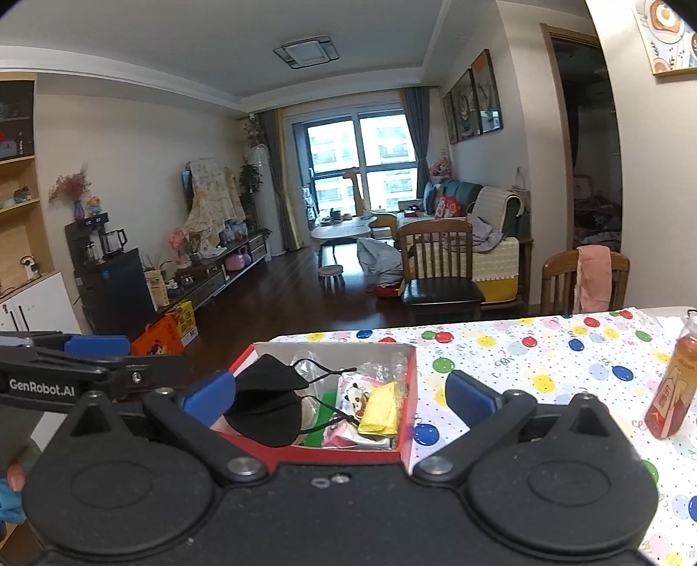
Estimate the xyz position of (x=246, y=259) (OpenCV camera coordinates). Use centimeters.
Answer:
(-117.5, -47.3, 389.2)

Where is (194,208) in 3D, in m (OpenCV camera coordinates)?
(-1.579, -0.959, 3.158)

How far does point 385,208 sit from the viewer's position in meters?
4.87

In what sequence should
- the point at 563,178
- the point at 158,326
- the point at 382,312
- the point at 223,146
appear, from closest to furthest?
the point at 563,178 → the point at 158,326 → the point at 382,312 → the point at 223,146

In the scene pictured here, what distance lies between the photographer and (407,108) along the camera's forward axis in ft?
13.23

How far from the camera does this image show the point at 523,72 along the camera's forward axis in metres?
1.48

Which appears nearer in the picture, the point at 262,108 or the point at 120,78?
the point at 120,78

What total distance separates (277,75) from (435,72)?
191.7 cm

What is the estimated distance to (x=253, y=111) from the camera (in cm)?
402.2

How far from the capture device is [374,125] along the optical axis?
4.43 metres

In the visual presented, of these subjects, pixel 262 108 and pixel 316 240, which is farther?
pixel 262 108

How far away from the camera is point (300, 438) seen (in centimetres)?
32.9

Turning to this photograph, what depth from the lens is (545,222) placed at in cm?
182.3

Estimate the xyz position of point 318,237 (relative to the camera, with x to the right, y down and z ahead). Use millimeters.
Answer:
(-242, -619, 3343)

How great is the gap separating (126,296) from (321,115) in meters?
3.83

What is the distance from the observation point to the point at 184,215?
3.07 m

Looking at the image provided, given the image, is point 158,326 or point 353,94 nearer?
point 158,326

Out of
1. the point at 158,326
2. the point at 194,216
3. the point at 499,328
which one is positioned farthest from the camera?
the point at 194,216

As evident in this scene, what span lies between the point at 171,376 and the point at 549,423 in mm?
171

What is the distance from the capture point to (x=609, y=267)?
89.9 cm

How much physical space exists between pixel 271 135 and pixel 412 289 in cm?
378.2

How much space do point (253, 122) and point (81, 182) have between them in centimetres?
318.6

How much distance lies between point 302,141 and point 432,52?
8.755 feet
